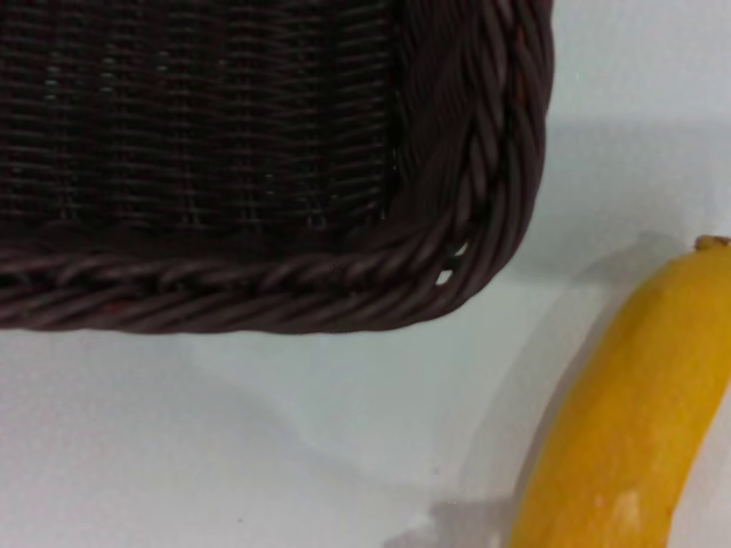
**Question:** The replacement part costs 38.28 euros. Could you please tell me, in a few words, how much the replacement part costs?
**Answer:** 38.28 euros

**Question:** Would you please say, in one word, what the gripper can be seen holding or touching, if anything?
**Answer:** Nothing

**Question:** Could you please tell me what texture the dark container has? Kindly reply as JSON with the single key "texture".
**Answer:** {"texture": "woven"}

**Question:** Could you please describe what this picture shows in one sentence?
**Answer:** The picture shows part of a dark brown woven basket and a yellow, banana-like fruit on a pale, plain surface.

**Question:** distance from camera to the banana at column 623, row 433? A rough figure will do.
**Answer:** 178 mm

